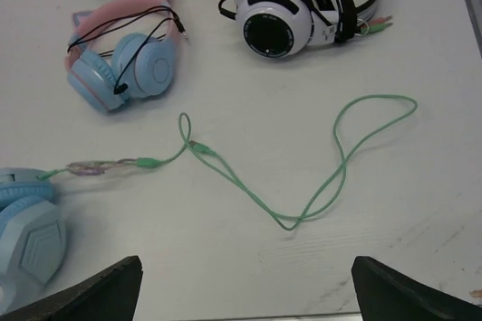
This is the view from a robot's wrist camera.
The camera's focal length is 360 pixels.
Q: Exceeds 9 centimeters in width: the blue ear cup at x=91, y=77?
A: no
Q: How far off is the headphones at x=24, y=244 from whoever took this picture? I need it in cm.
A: about 39 centimeters
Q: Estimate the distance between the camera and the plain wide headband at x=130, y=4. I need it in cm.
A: about 56 centimeters
